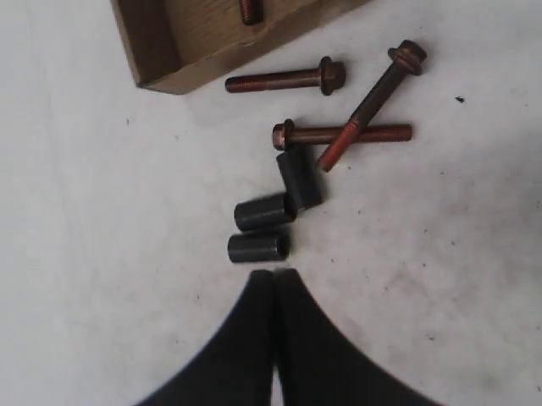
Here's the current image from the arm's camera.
Range to the point at [155, 59] (millimeters)? Roughly is fine.
around 255 millimeters
What's the 3D distance the point at [361, 260] to the point at [155, 59] (millimeters)? Roughly is fine.
around 171 millimeters
distance from camera to the point at [12, 352] (millimeters)? Roughly is fine.
around 377 millimeters
Would you say the point at [264, 146] lies more than 440 millimeters from where the camera is? Reply YES or NO.
NO
What depth does the camera see the point at [412, 330] at (millimeters)? Roughly is fine.
around 220 millimeters
For this image, determine the depth of the point at [361, 260]. In millimeters, please. Roughly is fine.
around 230 millimeters
Which has the larger depth value, the point at [359, 241] or the point at [132, 361]?
the point at [132, 361]
Next, the distance between the point at [412, 330] and the point at [132, 361]. In millimeters, please. Roughly is fine.
around 206 millimeters
